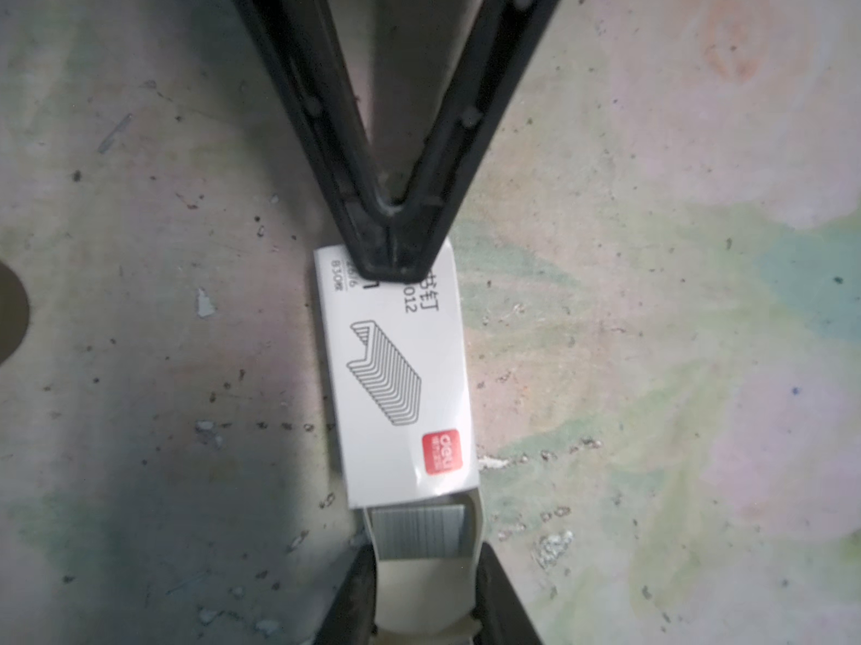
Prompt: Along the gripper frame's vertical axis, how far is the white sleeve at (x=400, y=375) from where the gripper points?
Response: The gripper should go 45 mm up.

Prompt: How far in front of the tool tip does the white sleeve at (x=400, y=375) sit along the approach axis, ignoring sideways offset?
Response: Close to 9 mm.

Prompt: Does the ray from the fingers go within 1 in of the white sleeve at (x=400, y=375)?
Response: No

